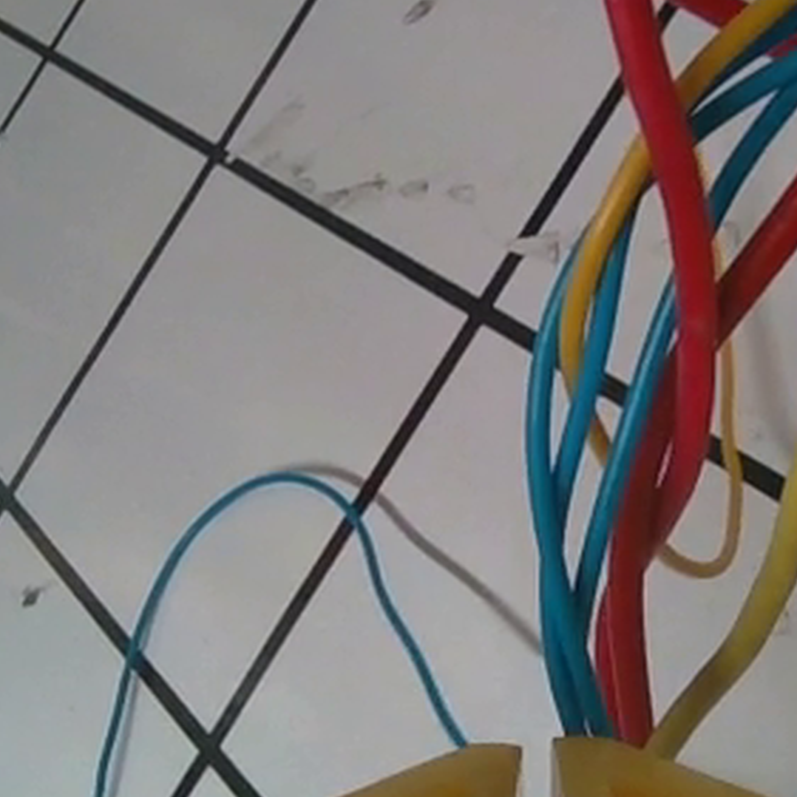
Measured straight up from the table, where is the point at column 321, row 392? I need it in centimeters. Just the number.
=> 0.0
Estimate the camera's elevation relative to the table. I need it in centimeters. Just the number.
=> 16.4
